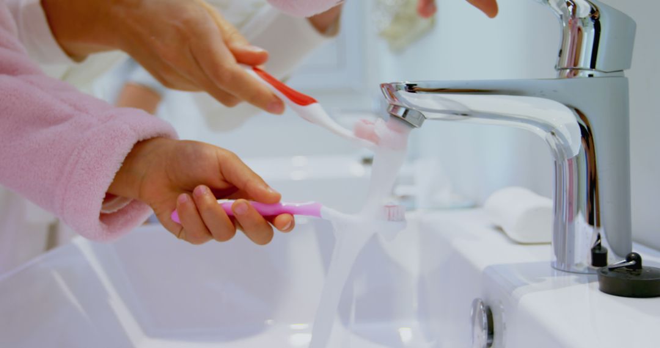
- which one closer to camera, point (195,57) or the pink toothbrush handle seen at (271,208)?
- the pink toothbrush handle seen at (271,208)
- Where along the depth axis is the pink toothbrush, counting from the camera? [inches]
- about 22.2 inches
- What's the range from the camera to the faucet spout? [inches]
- about 21.2 inches
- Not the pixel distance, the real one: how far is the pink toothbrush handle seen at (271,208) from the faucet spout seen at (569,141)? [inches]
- about 7.7 inches
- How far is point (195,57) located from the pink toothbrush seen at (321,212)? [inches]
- about 8.3 inches
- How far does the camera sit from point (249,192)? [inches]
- about 22.5 inches
